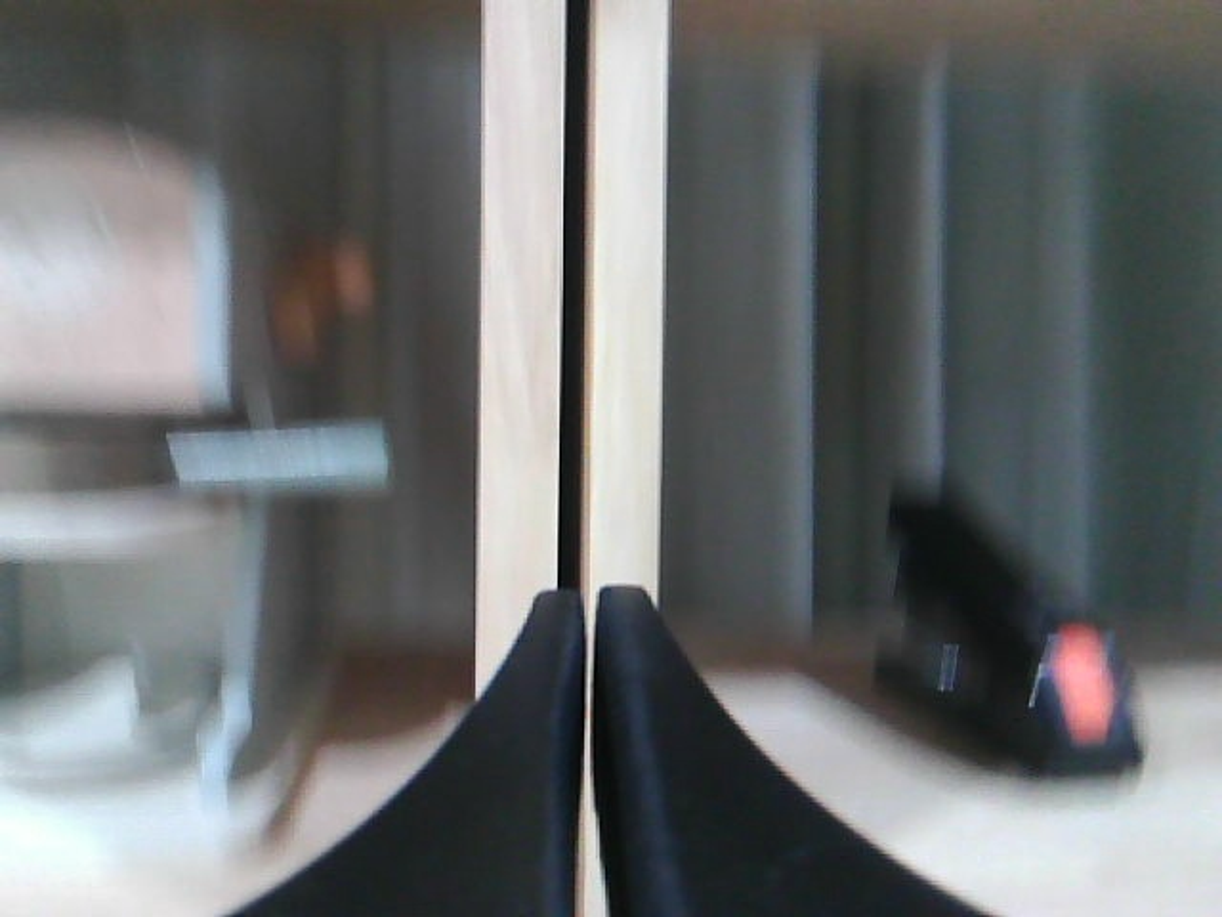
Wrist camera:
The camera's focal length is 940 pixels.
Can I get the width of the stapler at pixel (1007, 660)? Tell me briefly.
The breadth of the stapler at pixel (1007, 660) is about 0.07 metres.
